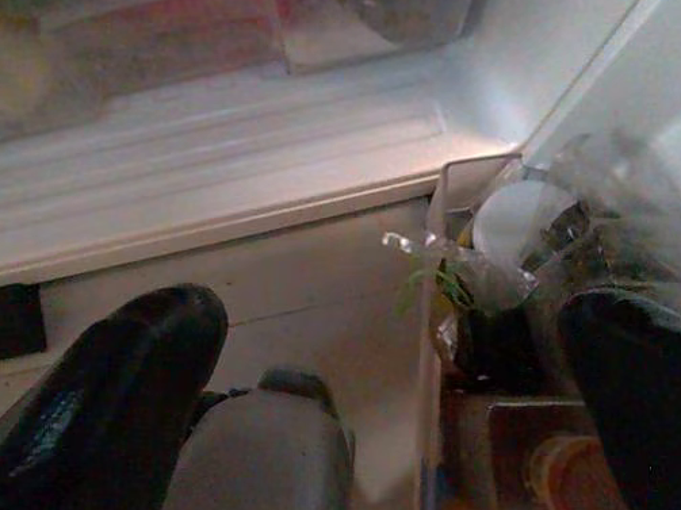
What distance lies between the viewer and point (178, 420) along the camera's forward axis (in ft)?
0.276

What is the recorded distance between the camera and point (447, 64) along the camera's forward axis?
491mm

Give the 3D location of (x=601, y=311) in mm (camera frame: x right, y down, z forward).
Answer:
(45, 10, 94)

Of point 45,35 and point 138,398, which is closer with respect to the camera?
point 138,398

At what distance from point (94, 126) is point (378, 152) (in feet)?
0.838

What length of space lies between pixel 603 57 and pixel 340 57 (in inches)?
9.42

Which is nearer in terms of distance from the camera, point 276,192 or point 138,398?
point 138,398

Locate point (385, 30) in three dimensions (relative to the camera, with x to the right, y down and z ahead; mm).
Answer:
(40, -202, 491)

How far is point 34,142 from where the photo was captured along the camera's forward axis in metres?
0.485

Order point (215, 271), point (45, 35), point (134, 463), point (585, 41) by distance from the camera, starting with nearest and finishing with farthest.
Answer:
point (134, 463), point (585, 41), point (45, 35), point (215, 271)

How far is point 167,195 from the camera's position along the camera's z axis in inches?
19.91

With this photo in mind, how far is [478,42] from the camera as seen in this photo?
0.476 m

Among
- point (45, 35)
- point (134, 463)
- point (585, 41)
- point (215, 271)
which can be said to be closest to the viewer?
point (134, 463)

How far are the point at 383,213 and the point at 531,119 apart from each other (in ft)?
0.547

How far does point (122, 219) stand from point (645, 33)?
1.408 feet

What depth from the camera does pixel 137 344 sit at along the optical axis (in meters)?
0.073

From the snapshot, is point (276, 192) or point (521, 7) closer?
point (521, 7)

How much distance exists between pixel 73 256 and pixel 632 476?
519 millimetres

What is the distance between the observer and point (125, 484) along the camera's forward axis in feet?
0.218

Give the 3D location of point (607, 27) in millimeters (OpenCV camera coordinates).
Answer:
(159, -135, 324)

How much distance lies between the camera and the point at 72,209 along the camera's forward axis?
1.634ft

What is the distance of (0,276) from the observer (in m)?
0.508
